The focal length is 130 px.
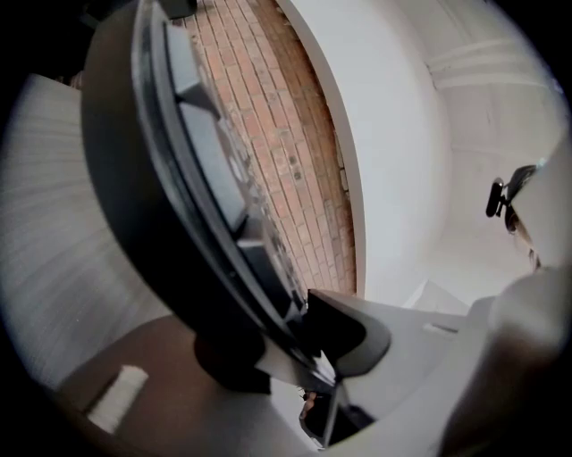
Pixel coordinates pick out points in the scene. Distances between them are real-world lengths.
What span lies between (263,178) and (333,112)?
414 millimetres

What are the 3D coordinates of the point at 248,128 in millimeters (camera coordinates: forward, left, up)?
(444, 150, 385)

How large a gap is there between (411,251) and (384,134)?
922mm

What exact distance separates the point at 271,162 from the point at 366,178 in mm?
412

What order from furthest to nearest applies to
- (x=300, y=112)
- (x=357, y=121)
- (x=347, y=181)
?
(x=347, y=181), (x=300, y=112), (x=357, y=121)

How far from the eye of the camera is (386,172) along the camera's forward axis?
53.3 cm

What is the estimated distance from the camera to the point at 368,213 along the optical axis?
583 mm

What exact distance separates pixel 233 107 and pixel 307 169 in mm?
397

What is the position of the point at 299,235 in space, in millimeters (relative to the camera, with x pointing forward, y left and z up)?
(672, -62, -38)

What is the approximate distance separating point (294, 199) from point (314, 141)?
0.278 metres

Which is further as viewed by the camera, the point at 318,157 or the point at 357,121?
the point at 318,157

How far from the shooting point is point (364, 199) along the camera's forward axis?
1.795 ft

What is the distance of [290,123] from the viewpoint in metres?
0.480

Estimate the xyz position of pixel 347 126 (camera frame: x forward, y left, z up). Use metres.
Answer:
(0.430, -0.234, 0.399)

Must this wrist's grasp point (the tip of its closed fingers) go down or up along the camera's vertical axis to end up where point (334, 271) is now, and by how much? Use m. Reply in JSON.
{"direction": "down", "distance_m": 0.244}

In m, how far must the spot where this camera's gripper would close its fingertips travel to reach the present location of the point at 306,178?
0.551

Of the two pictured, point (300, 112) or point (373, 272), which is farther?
point (373, 272)

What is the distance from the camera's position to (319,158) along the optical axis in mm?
567

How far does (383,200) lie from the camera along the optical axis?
1.917ft

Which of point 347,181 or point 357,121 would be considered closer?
point 357,121

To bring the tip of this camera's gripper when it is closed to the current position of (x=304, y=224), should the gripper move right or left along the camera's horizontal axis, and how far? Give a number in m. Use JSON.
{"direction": "right", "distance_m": 0.074}

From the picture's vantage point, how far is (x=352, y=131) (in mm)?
426

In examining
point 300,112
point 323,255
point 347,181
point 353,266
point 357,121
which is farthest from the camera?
point 353,266

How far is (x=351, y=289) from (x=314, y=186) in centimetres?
91.5

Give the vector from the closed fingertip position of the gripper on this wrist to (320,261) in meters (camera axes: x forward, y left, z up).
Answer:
(0.666, -0.187, -0.147)

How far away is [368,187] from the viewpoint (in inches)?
20.97

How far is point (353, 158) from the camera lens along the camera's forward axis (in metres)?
0.493
